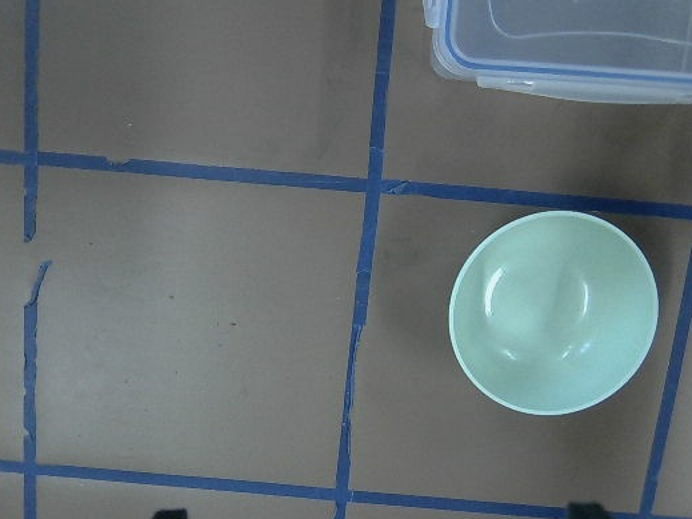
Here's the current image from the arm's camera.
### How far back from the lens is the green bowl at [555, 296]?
18 inches

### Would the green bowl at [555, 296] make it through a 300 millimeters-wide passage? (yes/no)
Yes

